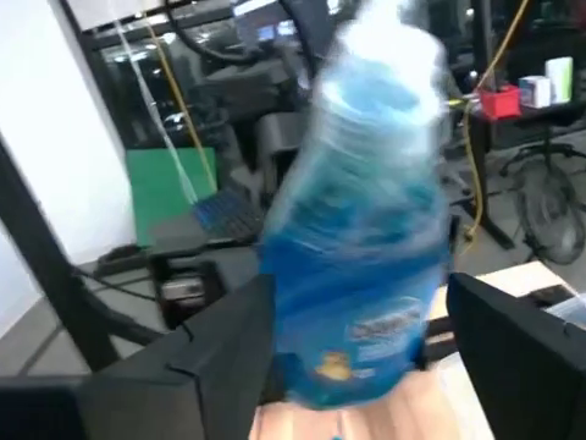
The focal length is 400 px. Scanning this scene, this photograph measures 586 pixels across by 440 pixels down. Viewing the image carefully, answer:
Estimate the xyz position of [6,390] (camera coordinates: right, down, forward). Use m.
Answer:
(-0.025, 0.015, 0.038)

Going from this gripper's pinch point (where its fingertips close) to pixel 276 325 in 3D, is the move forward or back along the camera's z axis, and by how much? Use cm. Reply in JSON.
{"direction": "forward", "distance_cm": 3.6}

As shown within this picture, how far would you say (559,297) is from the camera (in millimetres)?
628

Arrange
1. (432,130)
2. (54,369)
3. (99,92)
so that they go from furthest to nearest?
1. (99,92)
2. (54,369)
3. (432,130)

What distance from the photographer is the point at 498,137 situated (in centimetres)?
329.4

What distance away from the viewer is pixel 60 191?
10.376 feet

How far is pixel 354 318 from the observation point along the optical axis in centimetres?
13.1

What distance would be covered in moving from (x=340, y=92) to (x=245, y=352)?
0.062m

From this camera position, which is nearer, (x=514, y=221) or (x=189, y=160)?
(x=514, y=221)

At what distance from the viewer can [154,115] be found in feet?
11.603

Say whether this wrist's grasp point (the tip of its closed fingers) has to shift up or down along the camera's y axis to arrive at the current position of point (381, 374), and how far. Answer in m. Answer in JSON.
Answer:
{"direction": "down", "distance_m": 0.039}

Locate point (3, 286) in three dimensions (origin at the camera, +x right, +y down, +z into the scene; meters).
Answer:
(-1.948, 0.449, 2.846)

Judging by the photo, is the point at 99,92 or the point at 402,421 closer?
the point at 402,421

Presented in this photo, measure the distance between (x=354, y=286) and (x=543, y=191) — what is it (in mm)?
2160

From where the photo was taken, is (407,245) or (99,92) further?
(99,92)

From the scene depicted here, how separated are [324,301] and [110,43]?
148.98 inches

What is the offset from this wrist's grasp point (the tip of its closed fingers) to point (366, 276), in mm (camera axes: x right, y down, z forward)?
(2, -1, 13)

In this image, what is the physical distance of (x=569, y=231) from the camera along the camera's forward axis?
1.837m

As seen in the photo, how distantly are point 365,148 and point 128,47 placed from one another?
376.2 cm

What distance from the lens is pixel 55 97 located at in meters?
3.087

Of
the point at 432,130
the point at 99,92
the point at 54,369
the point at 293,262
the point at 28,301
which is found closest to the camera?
the point at 432,130

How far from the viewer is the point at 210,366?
0.064 m

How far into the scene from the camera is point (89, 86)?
3293 mm

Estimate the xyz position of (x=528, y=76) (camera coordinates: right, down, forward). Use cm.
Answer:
(125.2, -76.6, 198.9)

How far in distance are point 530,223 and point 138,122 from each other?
3160mm

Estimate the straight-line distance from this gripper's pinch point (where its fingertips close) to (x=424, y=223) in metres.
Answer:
0.024
